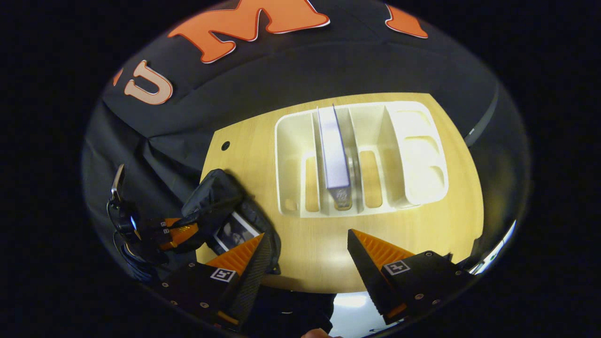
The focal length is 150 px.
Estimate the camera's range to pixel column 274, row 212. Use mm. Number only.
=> 421
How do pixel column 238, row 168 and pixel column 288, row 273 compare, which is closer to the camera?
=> pixel column 288, row 273
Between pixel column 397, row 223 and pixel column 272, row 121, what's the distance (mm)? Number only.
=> 600
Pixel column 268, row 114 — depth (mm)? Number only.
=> 618
